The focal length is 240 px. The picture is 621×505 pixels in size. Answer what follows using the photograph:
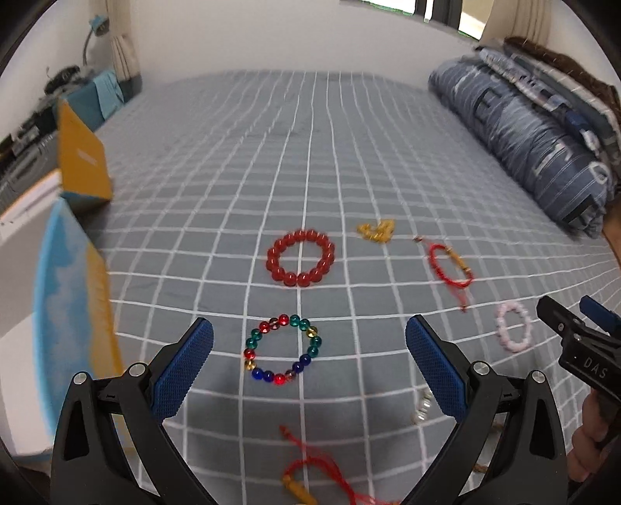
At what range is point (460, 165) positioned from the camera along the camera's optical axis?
1.580 feet

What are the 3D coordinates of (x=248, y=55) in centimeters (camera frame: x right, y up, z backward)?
(-25.7, 86.1, -73.7)

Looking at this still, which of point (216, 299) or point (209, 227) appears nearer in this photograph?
point (216, 299)

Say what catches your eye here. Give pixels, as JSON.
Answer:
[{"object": "red bead bracelet", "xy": [300, 257]}, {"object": "multicoloured bead bracelet", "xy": [283, 348]}, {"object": "red cord bracelet", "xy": [450, 263]}]

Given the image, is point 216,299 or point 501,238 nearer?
point 216,299

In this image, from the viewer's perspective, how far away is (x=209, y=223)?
11.10 inches

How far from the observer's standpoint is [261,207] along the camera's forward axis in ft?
1.018

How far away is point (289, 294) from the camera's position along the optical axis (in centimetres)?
22.5

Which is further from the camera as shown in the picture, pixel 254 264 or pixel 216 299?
pixel 254 264

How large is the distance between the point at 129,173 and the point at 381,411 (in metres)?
0.570

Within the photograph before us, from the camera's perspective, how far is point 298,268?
24.7 centimetres

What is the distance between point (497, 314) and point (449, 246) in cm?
11.3

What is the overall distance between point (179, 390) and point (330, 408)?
0.132 m

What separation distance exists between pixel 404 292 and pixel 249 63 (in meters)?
1.083

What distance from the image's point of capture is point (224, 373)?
172 millimetres

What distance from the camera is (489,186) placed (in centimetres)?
42.7

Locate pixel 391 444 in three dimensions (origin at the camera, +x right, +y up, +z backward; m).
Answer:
(0.066, -0.152, -0.138)

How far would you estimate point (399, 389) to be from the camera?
17.0cm
